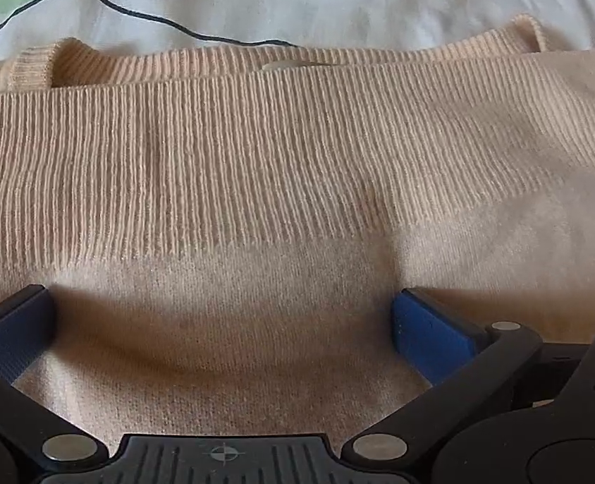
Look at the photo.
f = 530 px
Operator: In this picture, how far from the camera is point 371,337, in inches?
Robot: Roughly 5.3 inches from the viewpoint.
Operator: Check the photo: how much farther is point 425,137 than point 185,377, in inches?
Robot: Approximately 1.1 inches.
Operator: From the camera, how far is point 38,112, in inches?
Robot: 5.4 inches, roughly.
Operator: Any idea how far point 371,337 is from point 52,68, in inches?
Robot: Just about 4.7 inches.
